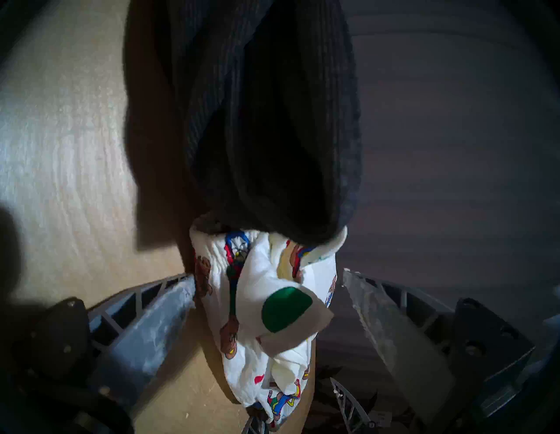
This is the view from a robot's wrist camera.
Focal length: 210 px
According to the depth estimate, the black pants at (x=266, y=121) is 6.6 cm from the camera.
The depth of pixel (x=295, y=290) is 10.0 cm.
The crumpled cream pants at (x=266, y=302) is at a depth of 9.4 cm.
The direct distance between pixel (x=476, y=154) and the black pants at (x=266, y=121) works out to 100.2 cm.
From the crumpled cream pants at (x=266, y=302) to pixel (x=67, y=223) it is 8.3 cm.
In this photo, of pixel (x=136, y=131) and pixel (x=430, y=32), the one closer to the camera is pixel (x=136, y=131).
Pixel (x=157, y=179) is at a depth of 9.7 cm.
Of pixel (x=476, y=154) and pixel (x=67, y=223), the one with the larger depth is pixel (x=476, y=154).
